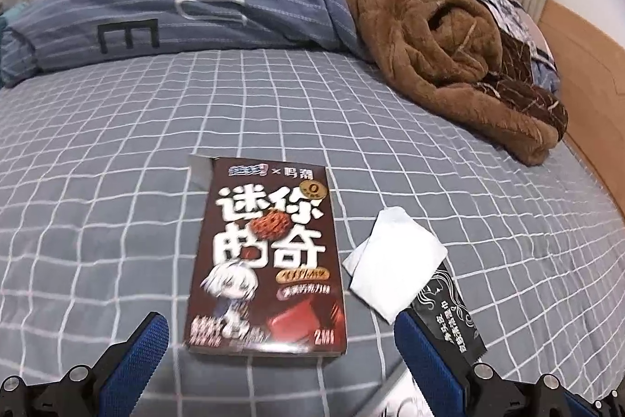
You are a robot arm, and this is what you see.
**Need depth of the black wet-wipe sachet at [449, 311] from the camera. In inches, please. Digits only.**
8.2

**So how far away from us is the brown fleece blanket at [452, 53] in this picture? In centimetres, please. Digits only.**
43.0

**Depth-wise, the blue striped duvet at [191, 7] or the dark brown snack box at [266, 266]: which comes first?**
dark brown snack box

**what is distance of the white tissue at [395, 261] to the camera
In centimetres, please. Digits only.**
22.2

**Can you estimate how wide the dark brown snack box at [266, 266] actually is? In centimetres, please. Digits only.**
8.9

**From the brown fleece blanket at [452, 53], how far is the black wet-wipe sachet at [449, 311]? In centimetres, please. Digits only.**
56.9

